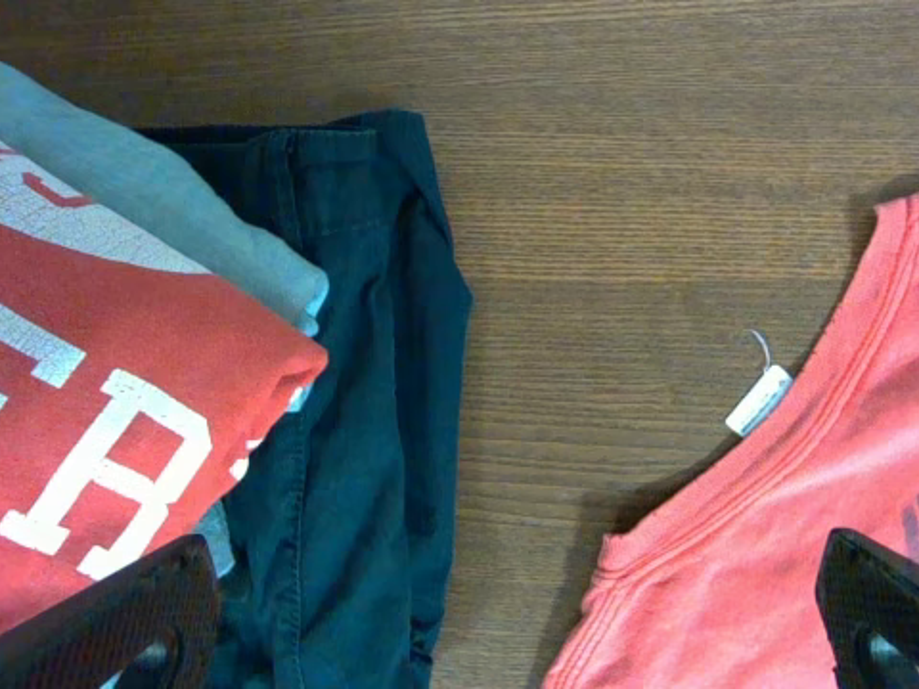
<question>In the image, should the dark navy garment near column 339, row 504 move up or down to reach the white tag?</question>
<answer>Up.</answer>
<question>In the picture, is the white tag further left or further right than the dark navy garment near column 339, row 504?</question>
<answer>Right.</answer>
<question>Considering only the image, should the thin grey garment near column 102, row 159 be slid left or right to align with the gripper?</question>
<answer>Right.</answer>
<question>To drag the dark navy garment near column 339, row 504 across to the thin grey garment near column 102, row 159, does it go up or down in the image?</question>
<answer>Up.</answer>
